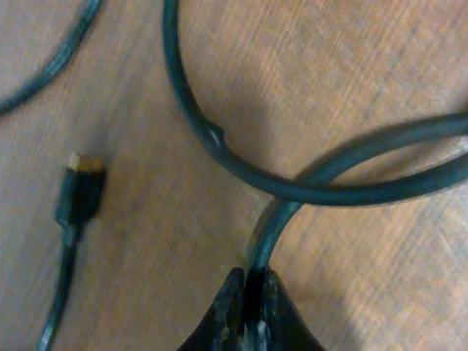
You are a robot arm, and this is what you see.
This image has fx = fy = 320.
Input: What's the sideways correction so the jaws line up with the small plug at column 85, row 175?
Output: Centering the tool tip on the small plug at column 85, row 175 calls for a sideways translation of 0.065 metres to the left.
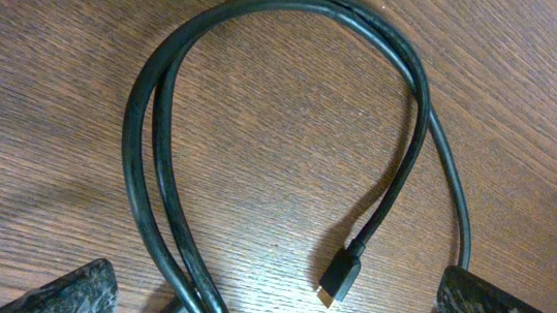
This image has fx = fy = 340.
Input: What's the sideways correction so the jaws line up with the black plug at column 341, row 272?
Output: Centering the tool tip on the black plug at column 341, row 272 calls for a sideways translation of 0.029 metres to the right.
